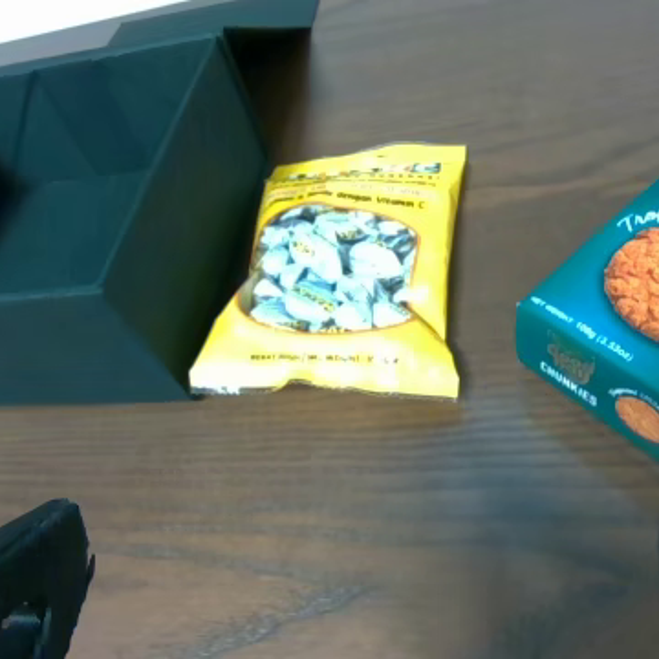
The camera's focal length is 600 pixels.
Camera distance of the yellow snack bag at x=330, y=321? Use centimeters. No need to be exact. Format: JSON
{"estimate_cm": 25}
Is the yellow snack bag at x=330, y=321 right of the gripper or left of it? Format: JSON
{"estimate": "left"}
